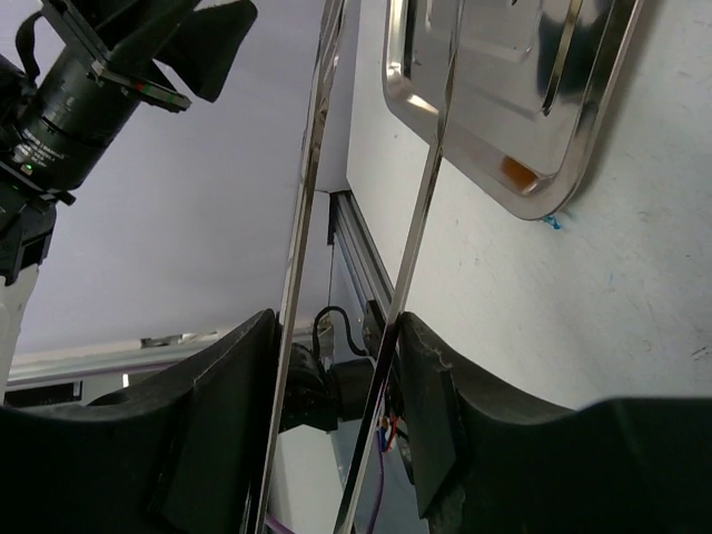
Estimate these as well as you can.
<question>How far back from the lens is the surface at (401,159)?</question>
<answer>Roughly 15.3 inches.</answer>
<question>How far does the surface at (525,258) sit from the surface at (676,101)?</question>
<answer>About 3.9 inches.</answer>
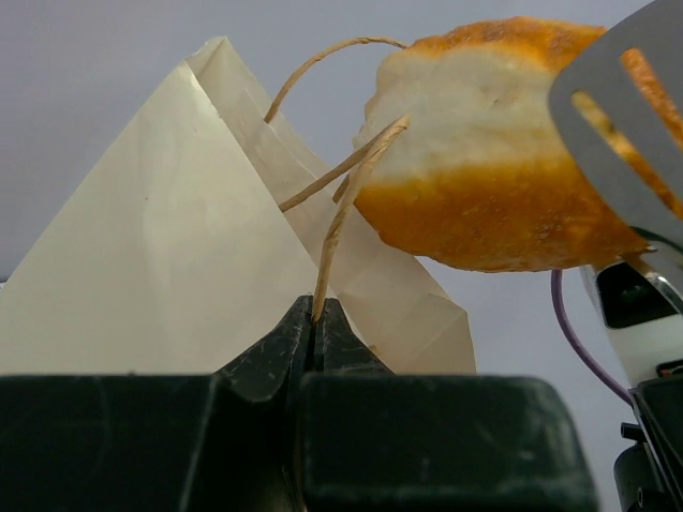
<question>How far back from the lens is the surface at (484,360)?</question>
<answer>Roughly 26.1 inches.</answer>
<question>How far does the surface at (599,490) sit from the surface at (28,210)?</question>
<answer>About 30.6 inches.</answer>
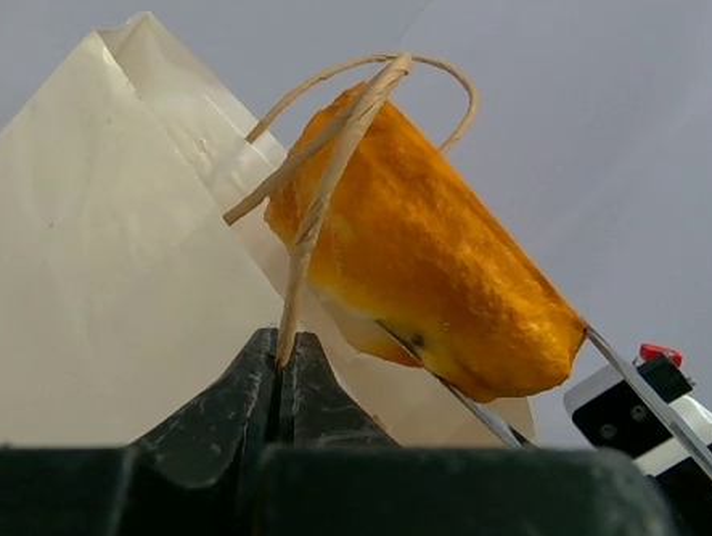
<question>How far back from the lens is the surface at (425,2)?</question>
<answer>Roughly 24.4 inches.</answer>
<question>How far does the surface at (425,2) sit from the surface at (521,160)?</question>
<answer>About 7.1 inches.</answer>
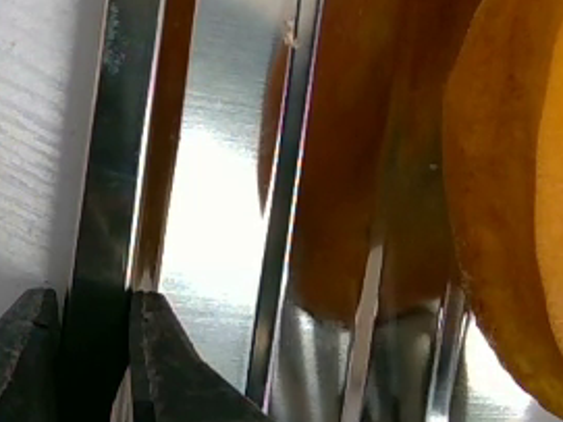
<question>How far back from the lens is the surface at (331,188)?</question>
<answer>Roughly 6.6 inches.</answer>
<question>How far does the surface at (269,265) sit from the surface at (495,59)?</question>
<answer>About 2.2 inches.</answer>
